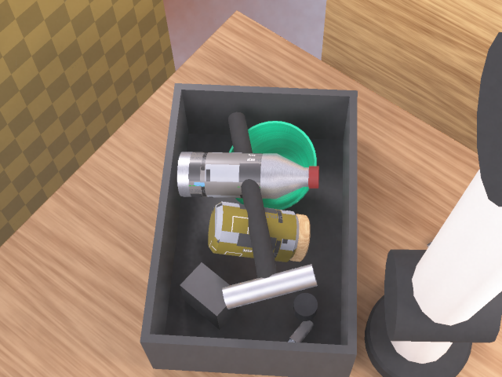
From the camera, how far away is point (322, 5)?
256.0cm

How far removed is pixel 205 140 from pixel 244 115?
3.37 inches

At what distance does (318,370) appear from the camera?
1006 millimetres

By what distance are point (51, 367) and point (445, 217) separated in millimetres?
593

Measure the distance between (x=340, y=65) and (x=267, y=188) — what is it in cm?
86.8

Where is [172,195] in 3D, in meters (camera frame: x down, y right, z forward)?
(0.010, -0.108, 1.087)

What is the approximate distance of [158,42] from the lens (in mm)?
1581

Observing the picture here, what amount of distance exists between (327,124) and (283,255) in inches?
9.95

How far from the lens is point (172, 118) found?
3.597ft

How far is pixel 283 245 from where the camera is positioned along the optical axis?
1.006 metres

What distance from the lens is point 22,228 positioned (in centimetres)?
115.6

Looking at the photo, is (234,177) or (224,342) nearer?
(224,342)

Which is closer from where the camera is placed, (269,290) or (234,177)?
(269,290)

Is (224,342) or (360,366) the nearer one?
(224,342)

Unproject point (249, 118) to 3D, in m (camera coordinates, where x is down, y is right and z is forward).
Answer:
(-0.104, -0.002, 1.175)

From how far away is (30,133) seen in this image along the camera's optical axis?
1.395 m

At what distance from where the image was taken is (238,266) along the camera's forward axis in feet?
3.662
